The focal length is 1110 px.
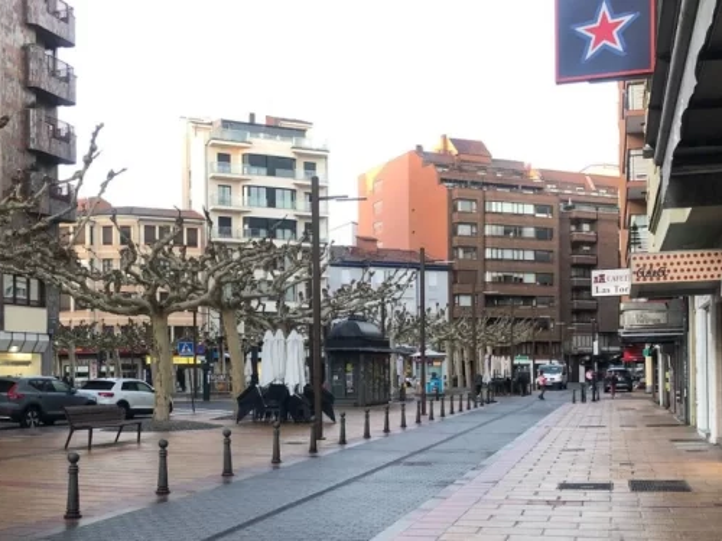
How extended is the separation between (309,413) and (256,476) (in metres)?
16.4

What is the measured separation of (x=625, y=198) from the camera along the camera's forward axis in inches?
2344

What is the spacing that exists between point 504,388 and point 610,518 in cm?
5649

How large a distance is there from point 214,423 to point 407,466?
1503cm

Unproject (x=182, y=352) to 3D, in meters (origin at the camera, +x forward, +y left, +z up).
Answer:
(45.41, 7.28, -3.36)

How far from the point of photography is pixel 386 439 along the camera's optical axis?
27.3m

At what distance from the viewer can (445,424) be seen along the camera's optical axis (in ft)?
112

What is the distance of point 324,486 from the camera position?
654 inches

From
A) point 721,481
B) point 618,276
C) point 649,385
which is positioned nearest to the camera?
point 721,481

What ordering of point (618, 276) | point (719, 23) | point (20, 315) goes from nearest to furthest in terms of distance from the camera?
point (719, 23) → point (618, 276) → point (20, 315)

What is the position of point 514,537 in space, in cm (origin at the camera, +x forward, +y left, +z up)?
(1142, -157, -273)

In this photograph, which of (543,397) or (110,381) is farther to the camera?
(543,397)

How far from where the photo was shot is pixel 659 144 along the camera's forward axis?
8.21 meters

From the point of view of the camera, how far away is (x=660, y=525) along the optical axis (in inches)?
477

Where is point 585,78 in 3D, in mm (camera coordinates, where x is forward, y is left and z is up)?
(10759, -2163, 1850)

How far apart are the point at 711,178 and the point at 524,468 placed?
34.7 feet

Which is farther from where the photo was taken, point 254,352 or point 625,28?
point 254,352

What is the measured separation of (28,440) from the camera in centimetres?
2731

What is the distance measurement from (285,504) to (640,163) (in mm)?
48427

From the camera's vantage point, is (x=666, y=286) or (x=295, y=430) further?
(x=295, y=430)

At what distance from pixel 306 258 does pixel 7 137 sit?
644 inches

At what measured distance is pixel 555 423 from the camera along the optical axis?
34423mm

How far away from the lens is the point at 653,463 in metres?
19.8
